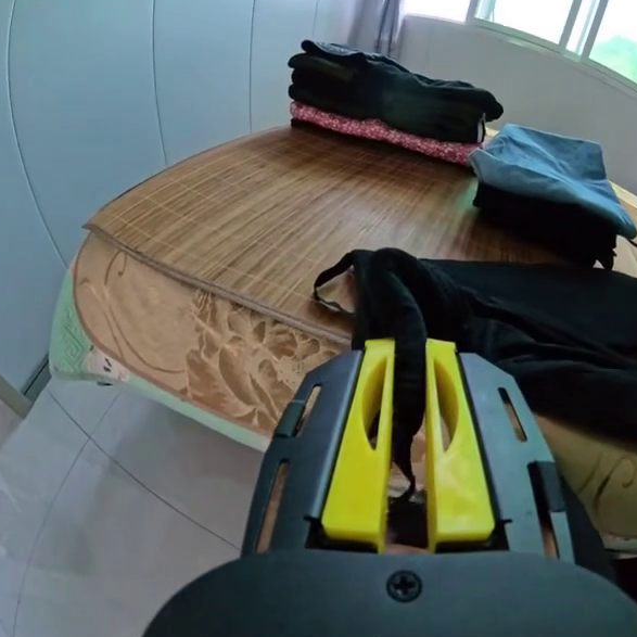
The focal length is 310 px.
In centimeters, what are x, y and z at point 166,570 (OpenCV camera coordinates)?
(-53.6, 73.6, 70.5)

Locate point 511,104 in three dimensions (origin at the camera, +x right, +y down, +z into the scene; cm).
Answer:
(157.8, -202.6, 202.2)

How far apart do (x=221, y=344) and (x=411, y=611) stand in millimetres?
456

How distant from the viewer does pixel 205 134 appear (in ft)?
5.473

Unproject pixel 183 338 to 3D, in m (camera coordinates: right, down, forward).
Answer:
(-0.221, 0.027, 0.487)

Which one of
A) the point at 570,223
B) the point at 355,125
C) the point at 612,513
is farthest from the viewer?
the point at 355,125

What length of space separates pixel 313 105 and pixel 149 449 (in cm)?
134.9

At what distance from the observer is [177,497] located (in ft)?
2.887

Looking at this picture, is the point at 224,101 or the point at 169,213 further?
the point at 224,101

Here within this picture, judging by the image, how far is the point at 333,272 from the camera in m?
0.479

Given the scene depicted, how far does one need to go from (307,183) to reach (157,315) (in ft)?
1.549

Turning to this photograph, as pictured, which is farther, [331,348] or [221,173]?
[221,173]

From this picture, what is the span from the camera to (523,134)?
0.710 metres

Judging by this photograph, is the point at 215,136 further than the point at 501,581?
Yes

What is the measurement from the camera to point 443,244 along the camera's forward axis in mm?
581

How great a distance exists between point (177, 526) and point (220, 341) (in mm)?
777

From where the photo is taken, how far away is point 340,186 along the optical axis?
2.456 ft

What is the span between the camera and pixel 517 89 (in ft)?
6.270

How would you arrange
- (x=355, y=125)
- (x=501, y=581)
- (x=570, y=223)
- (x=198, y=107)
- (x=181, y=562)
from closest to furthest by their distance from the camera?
(x=501, y=581) → (x=570, y=223) → (x=181, y=562) → (x=355, y=125) → (x=198, y=107)

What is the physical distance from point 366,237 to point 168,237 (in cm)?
38.8

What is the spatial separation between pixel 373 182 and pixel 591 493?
841mm

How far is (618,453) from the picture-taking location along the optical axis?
259 millimetres

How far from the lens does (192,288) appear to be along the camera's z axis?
19.26 inches
